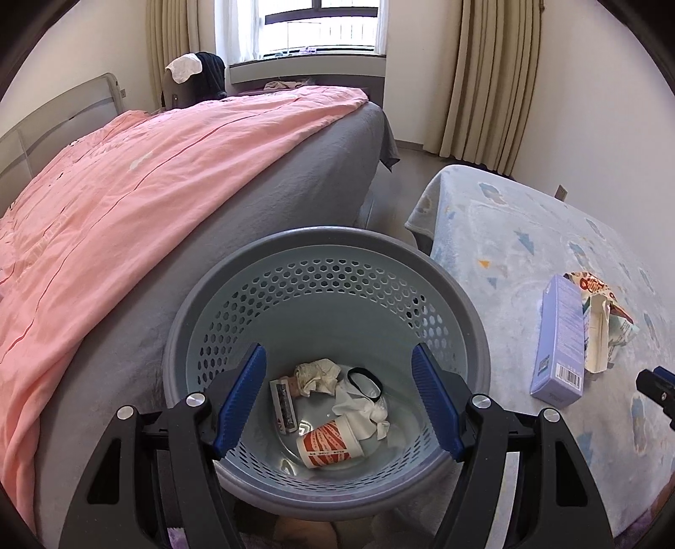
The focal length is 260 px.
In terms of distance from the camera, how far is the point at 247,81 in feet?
5.594

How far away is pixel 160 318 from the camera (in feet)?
0.643

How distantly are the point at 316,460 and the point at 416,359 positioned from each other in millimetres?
280

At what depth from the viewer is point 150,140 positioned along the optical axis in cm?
33.4

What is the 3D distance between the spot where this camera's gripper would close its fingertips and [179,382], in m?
0.128

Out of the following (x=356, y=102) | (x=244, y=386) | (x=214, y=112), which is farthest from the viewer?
(x=356, y=102)

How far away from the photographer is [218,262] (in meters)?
0.253

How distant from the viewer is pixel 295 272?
297 millimetres

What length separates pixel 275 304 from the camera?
0.312m

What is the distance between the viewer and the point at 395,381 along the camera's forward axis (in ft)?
1.224

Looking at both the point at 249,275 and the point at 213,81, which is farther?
the point at 213,81

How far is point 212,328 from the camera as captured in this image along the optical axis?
234 millimetres

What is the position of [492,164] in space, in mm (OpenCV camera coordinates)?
(1130, -910, 1516)

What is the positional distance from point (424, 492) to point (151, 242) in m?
0.313

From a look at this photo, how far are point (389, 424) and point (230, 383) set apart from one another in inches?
13.91

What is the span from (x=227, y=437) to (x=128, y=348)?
0.179 metres

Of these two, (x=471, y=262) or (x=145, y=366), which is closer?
(x=145, y=366)

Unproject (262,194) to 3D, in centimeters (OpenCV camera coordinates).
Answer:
(-10.4, -12.7, 32.6)

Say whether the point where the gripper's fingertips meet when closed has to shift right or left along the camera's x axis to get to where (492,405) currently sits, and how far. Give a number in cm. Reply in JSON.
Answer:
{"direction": "right", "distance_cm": 5.1}

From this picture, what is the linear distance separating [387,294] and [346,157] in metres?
0.387

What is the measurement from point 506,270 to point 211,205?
0.358 metres

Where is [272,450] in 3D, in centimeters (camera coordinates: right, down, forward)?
(-9.7, 23.6, 31.8)

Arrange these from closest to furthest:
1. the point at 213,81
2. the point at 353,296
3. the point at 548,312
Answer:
the point at 548,312, the point at 353,296, the point at 213,81

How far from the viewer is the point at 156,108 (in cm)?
160.0

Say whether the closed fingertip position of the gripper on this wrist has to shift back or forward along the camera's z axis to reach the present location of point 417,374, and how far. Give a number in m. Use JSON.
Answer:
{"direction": "back", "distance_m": 0.022}

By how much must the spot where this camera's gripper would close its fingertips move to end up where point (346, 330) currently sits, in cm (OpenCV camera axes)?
(1.1, 2.5, 23.7)

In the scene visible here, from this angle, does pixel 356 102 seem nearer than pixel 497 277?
No
